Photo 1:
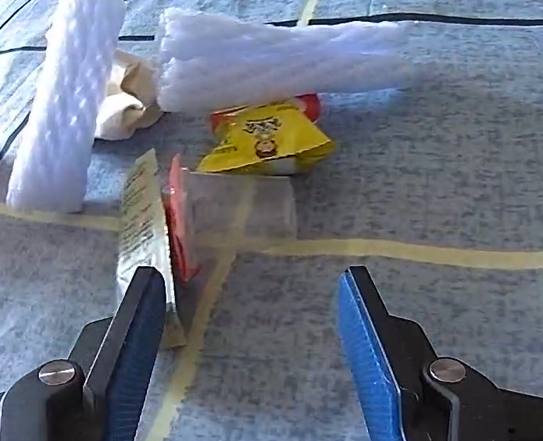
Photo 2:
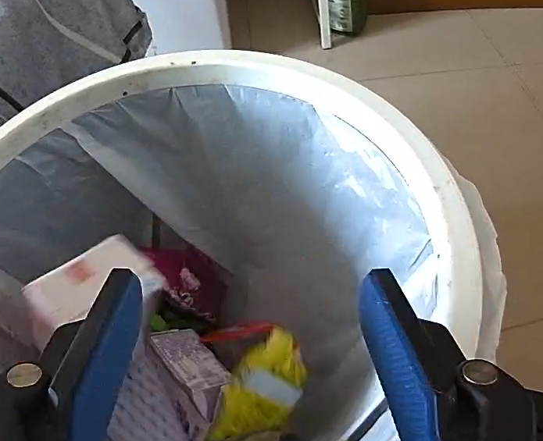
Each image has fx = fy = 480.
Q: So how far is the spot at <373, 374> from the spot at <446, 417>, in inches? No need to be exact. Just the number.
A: 5
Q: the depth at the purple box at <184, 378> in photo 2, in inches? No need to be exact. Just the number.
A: 10
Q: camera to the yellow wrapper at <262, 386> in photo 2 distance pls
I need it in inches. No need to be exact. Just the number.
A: 9
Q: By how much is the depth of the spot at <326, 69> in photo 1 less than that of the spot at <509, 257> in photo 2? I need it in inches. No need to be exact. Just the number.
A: 20
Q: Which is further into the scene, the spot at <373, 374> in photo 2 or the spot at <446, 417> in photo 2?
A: spot at <373, 374> in photo 2
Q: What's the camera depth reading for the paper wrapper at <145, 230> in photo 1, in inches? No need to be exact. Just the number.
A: 7
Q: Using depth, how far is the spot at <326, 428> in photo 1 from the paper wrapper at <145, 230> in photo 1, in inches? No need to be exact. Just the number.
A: 4
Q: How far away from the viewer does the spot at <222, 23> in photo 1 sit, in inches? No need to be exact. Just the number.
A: 7
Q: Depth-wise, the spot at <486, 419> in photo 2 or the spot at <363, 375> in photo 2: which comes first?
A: spot at <486, 419> in photo 2
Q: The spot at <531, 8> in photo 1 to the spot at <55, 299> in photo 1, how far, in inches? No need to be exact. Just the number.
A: 12
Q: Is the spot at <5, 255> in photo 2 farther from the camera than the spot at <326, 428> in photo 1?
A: yes
